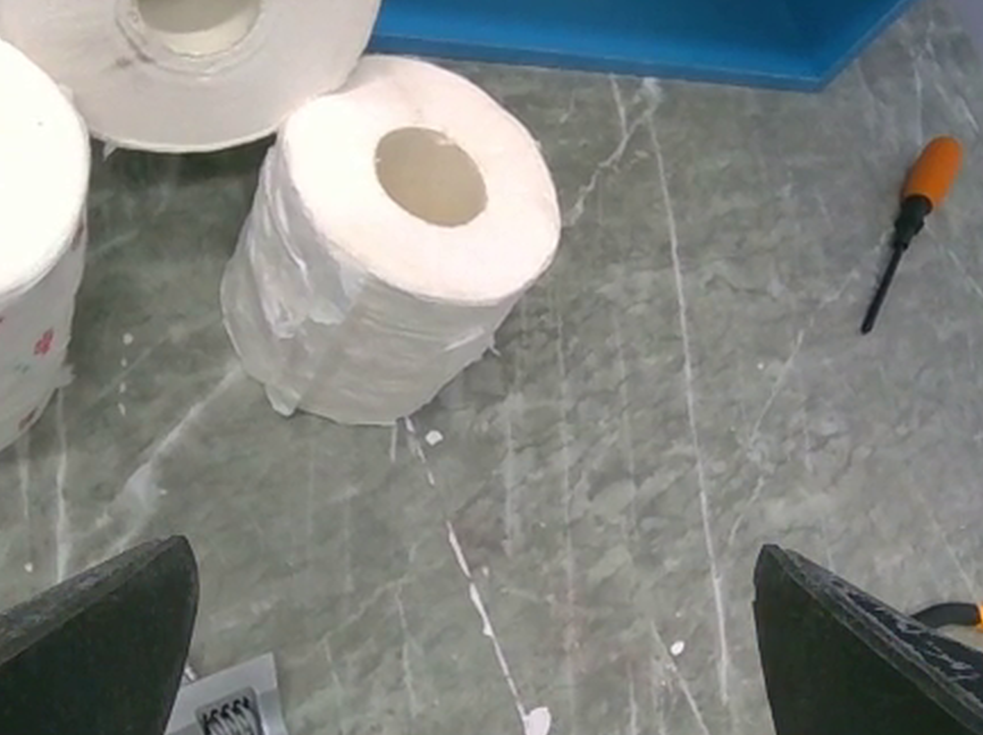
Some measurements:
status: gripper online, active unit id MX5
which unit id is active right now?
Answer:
MX5
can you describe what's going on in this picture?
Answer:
a few white paper rolls stand on a grey, marble-patterned surface, with a blue object behind them and an orange-handled screwdriver off to the right. two dark gripper fingers poke in from the bottom corners, and a bit of a grey object with a dark patch shows at the bottom left.
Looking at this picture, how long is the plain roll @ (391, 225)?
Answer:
Around 14.2 centimetres
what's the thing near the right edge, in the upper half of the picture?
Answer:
a screwdriver
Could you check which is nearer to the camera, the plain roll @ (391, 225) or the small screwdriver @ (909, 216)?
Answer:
The plain roll
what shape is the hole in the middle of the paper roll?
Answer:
it's round, though it looks like an oval from this angle.
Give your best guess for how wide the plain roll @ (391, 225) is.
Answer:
Around 9.7 centimetres
